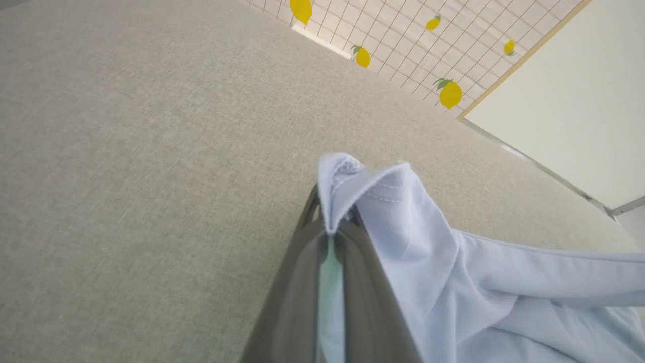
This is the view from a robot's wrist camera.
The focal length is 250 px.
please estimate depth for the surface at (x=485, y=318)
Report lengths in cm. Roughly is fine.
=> 19 cm
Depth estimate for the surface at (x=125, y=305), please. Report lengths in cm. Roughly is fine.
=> 13 cm
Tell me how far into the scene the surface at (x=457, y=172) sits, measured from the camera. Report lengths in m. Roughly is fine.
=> 0.31 m
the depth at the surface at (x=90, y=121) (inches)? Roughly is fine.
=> 7 in
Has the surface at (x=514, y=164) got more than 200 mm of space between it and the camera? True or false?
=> true
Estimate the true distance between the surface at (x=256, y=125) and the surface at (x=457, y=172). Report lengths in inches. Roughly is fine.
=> 10 in
